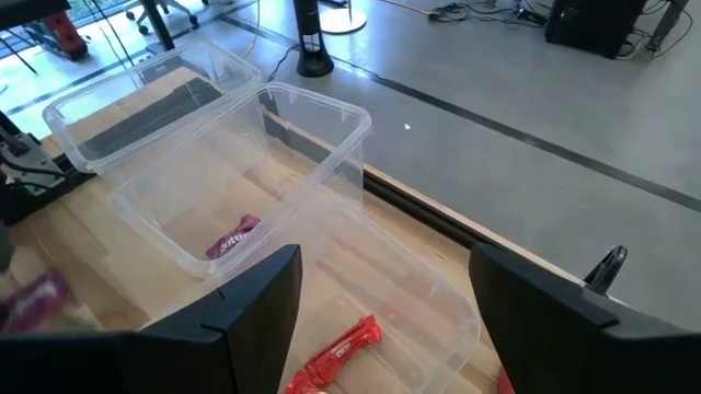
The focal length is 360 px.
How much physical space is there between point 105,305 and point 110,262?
6.8 centimetres

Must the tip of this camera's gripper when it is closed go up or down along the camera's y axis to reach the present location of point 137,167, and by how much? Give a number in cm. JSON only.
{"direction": "up", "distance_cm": 5.3}

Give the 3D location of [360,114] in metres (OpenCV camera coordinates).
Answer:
(0.004, -0.098, 0.422)

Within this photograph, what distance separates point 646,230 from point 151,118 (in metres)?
1.874

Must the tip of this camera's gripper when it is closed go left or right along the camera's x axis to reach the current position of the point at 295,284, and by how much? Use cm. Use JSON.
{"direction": "left", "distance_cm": 2.7}

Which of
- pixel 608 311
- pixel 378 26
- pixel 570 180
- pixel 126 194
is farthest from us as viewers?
pixel 378 26

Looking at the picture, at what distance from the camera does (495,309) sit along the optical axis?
0.090 metres

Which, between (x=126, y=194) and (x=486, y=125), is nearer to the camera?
(x=126, y=194)

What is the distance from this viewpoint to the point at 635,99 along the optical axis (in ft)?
6.958

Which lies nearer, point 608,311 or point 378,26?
point 608,311

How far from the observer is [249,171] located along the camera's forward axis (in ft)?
1.914

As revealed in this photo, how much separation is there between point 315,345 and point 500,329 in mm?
350

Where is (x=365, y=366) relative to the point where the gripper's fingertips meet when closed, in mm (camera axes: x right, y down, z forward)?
(-2, 164, 274)

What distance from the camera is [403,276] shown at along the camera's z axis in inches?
17.69

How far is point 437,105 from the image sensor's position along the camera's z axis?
7.045 feet

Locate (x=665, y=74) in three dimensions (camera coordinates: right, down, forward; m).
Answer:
(1.970, -0.782, 2.259)

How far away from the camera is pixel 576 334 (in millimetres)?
63

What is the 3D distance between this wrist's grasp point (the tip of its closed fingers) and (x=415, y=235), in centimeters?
38.7

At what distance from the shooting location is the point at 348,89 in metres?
2.288

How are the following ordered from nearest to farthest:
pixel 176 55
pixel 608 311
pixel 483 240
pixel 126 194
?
1. pixel 608 311
2. pixel 126 194
3. pixel 483 240
4. pixel 176 55

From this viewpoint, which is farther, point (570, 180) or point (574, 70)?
point (574, 70)

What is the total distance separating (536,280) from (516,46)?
294.3 cm

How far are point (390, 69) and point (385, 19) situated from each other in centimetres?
76.8

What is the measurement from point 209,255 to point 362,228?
0.211 meters

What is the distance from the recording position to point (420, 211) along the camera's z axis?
497 mm

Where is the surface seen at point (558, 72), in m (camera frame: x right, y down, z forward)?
(1.323, -0.821, 2.332)

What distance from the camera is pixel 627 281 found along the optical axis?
1382 mm
